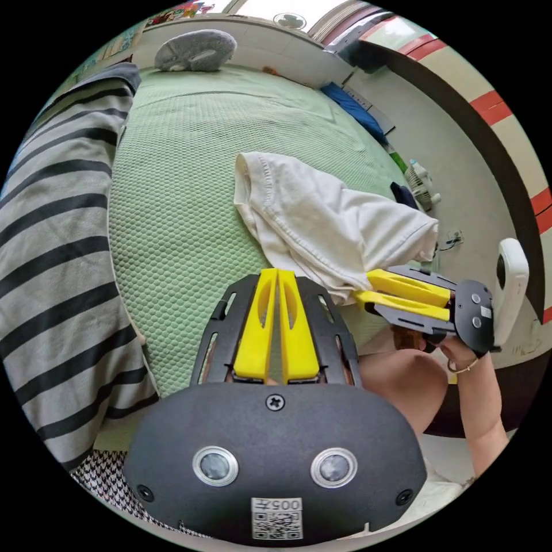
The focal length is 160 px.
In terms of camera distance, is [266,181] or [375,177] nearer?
[266,181]

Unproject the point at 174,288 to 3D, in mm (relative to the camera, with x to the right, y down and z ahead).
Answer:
(-121, 12, 164)

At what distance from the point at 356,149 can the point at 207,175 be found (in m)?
0.588

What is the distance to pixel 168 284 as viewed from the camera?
162 mm

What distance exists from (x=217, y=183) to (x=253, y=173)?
2.28 inches

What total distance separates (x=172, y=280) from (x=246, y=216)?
0.411 ft

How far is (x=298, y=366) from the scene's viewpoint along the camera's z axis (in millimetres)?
65

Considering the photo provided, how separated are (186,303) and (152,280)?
5.0 cm

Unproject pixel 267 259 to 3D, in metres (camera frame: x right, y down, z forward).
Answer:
(-0.017, -0.027, 0.223)

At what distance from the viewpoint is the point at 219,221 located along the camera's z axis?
201 mm

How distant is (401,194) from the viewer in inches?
17.53

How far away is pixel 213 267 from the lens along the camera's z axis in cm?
18.8

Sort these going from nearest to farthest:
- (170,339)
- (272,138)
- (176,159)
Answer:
(170,339)
(176,159)
(272,138)

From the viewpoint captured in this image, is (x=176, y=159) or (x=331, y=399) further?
(x=176, y=159)

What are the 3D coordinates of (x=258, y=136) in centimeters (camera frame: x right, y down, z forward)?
(-4.5, -30.6, 26.6)

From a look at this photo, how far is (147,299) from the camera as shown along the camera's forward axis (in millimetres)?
149

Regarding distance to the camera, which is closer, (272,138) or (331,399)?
(331,399)

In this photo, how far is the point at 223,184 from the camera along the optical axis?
0.697 ft

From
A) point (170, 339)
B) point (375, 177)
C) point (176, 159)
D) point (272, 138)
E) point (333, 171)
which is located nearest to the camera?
point (170, 339)

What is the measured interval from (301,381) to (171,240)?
20.2 centimetres

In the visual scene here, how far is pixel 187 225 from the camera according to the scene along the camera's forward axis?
0.181 m

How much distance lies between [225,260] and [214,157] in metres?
0.185

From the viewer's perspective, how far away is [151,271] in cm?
15.6
